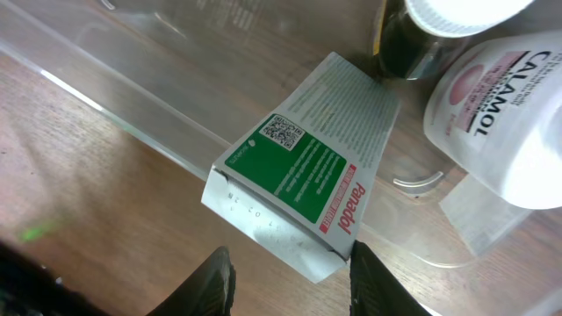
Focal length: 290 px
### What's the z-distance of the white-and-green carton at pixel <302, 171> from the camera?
4.0in

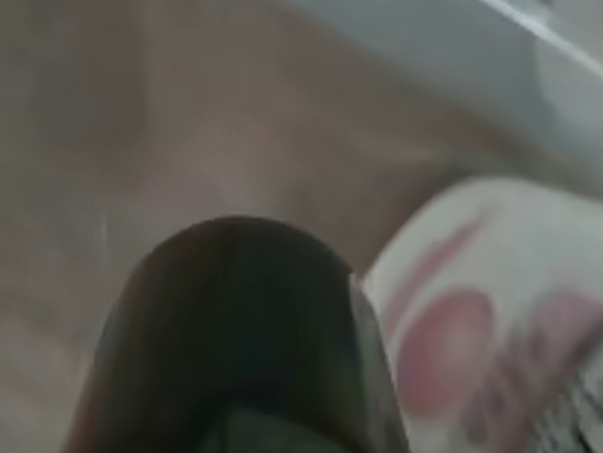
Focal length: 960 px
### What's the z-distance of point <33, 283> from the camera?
6.6in

